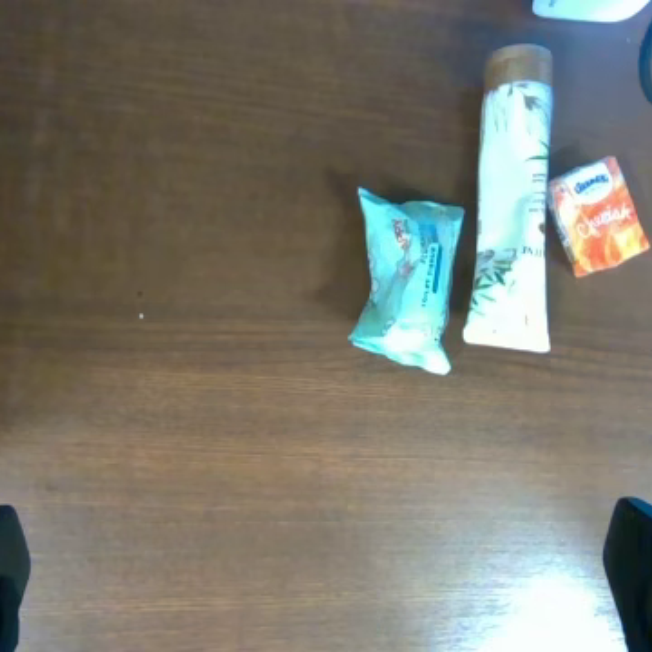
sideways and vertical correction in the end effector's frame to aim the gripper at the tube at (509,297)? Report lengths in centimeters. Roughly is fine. right by 13 cm / down by 9 cm
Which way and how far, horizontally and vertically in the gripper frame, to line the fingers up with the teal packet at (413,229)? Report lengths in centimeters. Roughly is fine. right by 6 cm / down by 4 cm
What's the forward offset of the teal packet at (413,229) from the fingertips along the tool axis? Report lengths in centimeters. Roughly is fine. about 32 cm
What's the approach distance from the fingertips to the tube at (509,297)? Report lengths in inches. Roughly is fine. about 12 in
